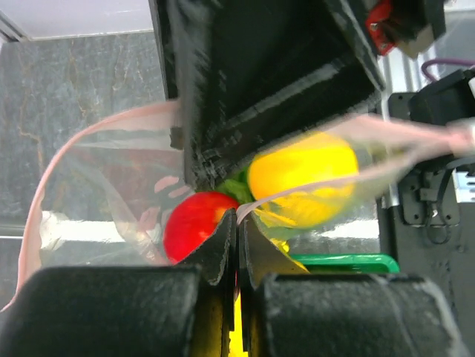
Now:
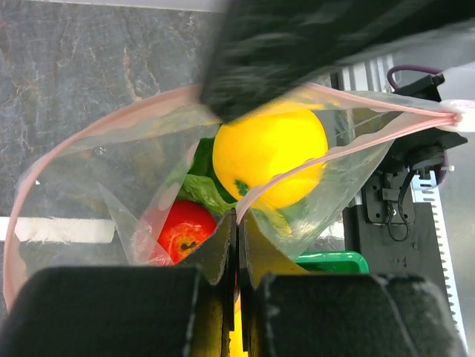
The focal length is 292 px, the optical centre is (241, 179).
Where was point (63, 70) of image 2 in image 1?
[117, 93]
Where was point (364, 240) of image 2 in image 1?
[401, 243]
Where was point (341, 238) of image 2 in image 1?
[376, 240]
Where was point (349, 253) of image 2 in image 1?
[378, 255]
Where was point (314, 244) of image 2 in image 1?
[347, 246]
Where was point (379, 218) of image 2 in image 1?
[417, 219]
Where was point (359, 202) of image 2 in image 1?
[396, 203]
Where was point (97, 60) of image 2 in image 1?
[144, 81]
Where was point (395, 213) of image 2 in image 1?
[434, 214]
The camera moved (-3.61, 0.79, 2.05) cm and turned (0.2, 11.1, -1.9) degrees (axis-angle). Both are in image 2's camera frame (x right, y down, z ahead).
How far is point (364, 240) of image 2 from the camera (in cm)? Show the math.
In image 1: (401, 243)
Lens distortion: small
With the camera's turn undone = (401, 243) rotated by (-0.2, -11.1, 1.9) degrees = (332, 243)
Parallax in x = 332 - 364 = -32 px
Pixels from centre = 332 - 241 = 91 px
Depth = (focal length * move right - pixels from centre * move ahead) / parallax = (292 * (-3.61) - 91 * 2.05) / (-32) = (-1054.12 - 186.55) / (-32) = -1240.67 / (-32) = 38.8 cm
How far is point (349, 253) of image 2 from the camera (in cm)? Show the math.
In image 1: (378, 255)
Lens distortion: small
With the camera's turn undone = (378, 255) rotated by (-0.2, -11.1, 1.9) degrees = (312, 254)
Parallax in x = 312 - 349 = -37 px
Pixels from centre = 312 - 241 = 71 px
Depth = (focal length * move right - pixels from centre * move ahead) / parallax = (292 * (-3.61) - 71 * 2.05) / (-37) = (-1054.12 - 145.55) / (-37) = -1199.67 / (-37) = 32.4 cm
